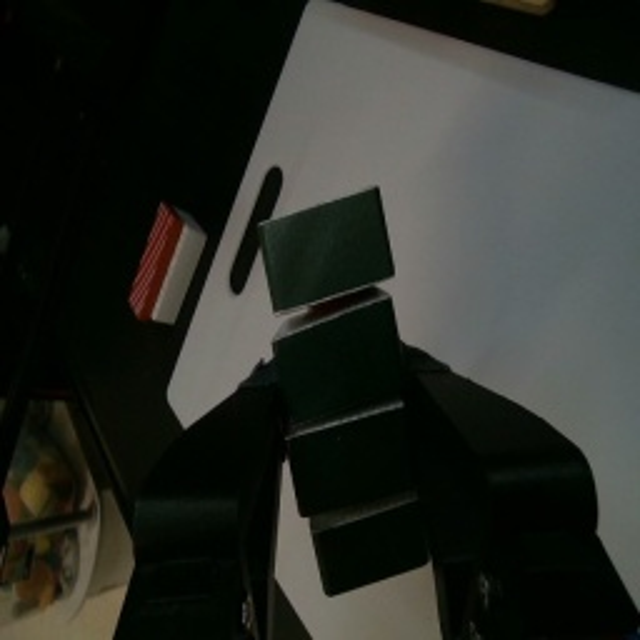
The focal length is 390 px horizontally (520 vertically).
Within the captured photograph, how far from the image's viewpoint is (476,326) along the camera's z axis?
0.201 meters

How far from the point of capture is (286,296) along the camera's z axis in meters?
0.106

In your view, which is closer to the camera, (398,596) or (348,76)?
(398,596)

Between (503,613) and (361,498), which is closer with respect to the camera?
(503,613)

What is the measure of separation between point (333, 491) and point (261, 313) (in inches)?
7.68

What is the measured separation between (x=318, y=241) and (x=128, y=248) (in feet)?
1.246

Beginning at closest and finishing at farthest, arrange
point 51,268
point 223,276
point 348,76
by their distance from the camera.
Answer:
1. point 348,76
2. point 223,276
3. point 51,268

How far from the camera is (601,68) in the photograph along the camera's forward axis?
0.181 metres

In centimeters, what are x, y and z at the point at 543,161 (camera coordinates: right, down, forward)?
(10.9, -5.9, 19.1)

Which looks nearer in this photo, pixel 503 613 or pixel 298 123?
pixel 503 613

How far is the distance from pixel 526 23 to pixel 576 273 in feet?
0.343

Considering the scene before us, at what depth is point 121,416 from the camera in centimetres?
38.9

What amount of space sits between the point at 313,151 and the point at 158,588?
0.810 ft

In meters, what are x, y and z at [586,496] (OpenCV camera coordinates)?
(0.049, 0.024, 0.072)

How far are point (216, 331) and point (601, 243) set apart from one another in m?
0.258

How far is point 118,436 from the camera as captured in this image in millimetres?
389

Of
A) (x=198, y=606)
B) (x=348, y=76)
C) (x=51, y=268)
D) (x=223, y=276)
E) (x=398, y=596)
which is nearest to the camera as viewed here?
(x=198, y=606)

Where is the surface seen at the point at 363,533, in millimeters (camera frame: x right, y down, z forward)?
(11, 43, 105)

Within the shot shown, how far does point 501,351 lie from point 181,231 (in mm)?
254

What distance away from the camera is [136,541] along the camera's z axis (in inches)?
2.73

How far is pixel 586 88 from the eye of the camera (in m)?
0.184

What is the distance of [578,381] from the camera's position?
17.2 centimetres

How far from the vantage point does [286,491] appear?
10.18 inches
